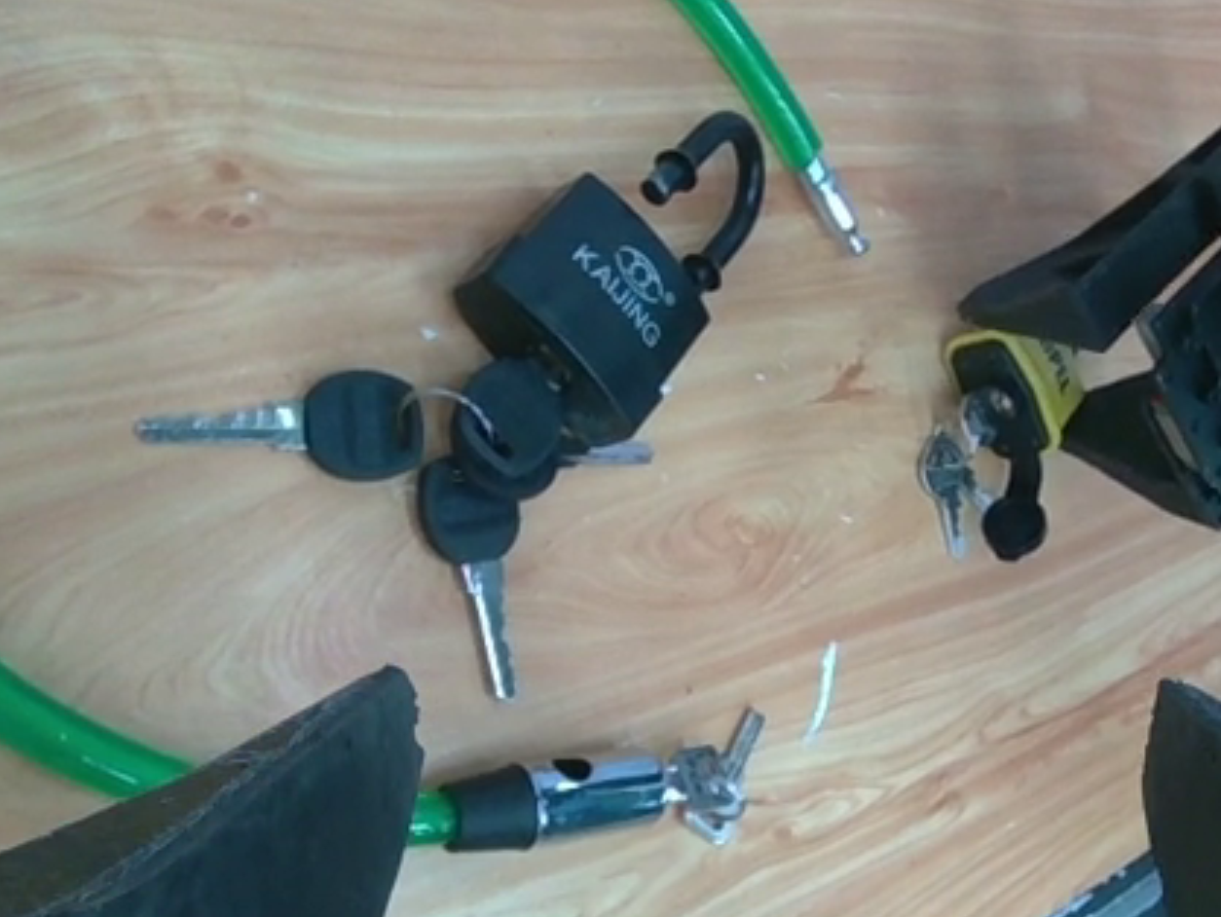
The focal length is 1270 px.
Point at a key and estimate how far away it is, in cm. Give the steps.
Pixel: (349, 421)
Edges: (135, 426), (419, 426)
Size in pixels = 419 - 135 = 284 px
Actual size ~ 6.2 cm
Depth = focal length * actual size / size in pixels = 1270 * 6.2 / 284 = 27.7 cm
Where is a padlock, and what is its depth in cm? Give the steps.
Pixel: (579, 299)
Edges: (569, 185), (705, 326)
Size in pixels = sqrt((705 - 569)**2 + (326 - 185)**2) = 196 px
Actual size ~ 5.1 cm
Depth = focal length * actual size / size in pixels = 1270 * 5.1 / 196 = 33.0 cm
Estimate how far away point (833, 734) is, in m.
0.397
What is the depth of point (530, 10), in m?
0.345
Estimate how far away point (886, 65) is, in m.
0.433
